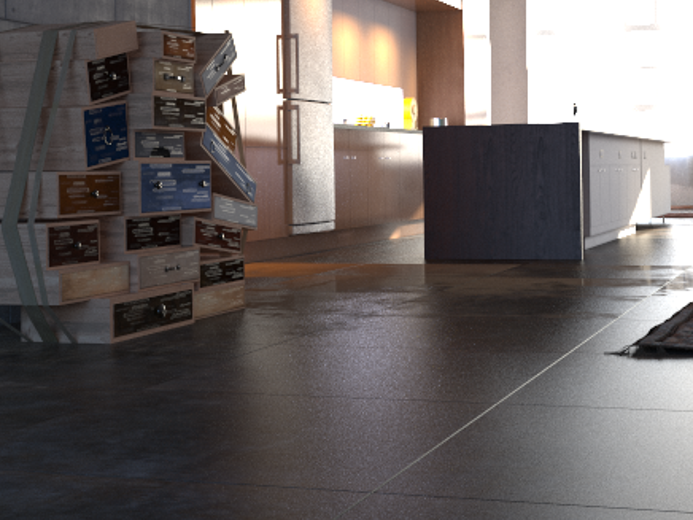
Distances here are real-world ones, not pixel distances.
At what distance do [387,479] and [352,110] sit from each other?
11.7m

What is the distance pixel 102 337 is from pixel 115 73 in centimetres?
108

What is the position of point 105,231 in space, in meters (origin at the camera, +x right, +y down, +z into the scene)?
(-0.98, -0.12, 5.74)

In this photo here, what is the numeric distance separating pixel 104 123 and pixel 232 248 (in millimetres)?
1232

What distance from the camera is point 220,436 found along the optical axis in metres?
3.46

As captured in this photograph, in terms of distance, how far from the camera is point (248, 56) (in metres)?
9.90

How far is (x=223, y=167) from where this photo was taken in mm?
6531

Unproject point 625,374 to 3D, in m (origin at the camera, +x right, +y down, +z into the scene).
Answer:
(0.86, 0.35, 4.38)

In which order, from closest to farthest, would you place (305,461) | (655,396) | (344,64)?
1. (305,461)
2. (655,396)
3. (344,64)

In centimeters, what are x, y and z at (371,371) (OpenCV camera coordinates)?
(8, 35, 453)

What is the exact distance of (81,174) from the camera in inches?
213

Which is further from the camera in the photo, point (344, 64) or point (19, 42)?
point (344, 64)

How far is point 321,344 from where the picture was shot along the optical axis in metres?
5.26

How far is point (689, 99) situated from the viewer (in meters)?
22.8

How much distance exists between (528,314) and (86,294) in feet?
6.52

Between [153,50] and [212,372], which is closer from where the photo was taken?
[212,372]

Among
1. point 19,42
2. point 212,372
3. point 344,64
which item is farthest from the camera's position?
point 344,64

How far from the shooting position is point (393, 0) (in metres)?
14.7

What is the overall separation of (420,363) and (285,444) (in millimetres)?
1414

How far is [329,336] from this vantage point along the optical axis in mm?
5508

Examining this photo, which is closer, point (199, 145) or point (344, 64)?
point (199, 145)

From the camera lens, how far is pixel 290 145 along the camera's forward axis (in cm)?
1061

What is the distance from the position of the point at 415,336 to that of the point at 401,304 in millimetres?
1304
